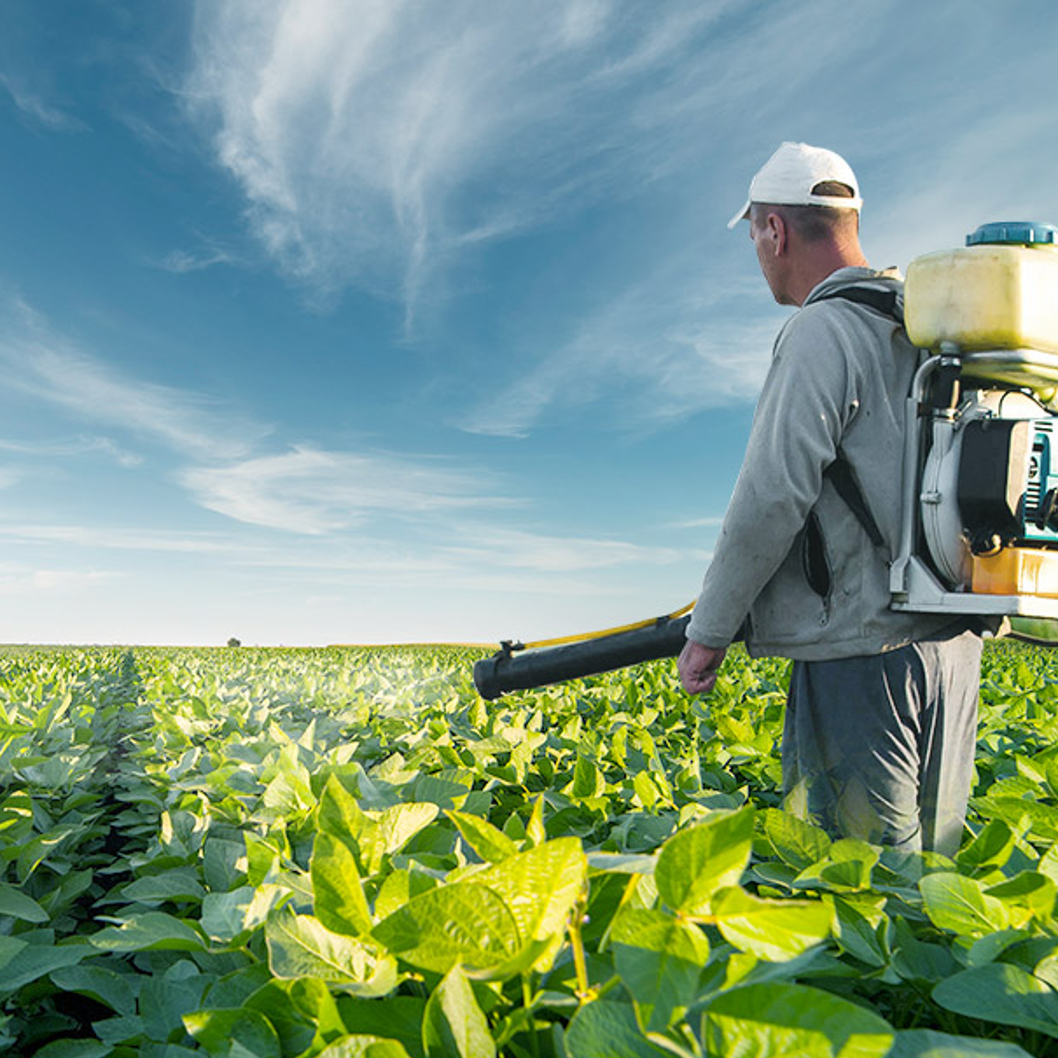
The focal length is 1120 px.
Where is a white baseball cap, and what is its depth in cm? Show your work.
Position in the image: (800, 180)
Edge pixels: (749, 187), (852, 172)
Span in the image = √((852 - 749)² + (187 - 172)²) = 104 px
True span ≈ 17.2 cm
Distance from the camera = focal length · true span / span in the image = 1120 · 17.2 / 104 = 185.2 cm
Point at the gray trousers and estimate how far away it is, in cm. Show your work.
Position in the image: (887, 742)
Edge pixels: (835, 836), (957, 626)
Span in the image = √((957 - 835)² + (836 - 626)²) = 243 px
True span ≈ 36.5 cm
Distance from the camera = focal length · true span / span in the image = 1120 · 36.5 / 243 = 168.2 cm
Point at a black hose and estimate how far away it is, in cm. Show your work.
Position in the image: (577, 658)
Edge pixels: (473, 679), (684, 635)
Span in the image = √((684 - 473)² + (679 - 635)²) = 216 px
True span ≈ 37.3 cm
Distance from the camera = focal length · true span / span in the image = 1120 · 37.3 / 216 = 193.4 cm
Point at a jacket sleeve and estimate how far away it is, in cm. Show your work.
Position in the image: (779, 471)
Edge pixels: (712, 646), (831, 317)
Span in the image = √((831 - 712)² + (646 - 317)²) = 350 px
True span ≈ 51.5 cm
Distance from the camera = focal length · true span / span in the image = 1120 · 51.5 / 350 = 164.8 cm
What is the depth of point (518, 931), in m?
0.69
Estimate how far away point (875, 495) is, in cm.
169.2
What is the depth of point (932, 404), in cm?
163.2
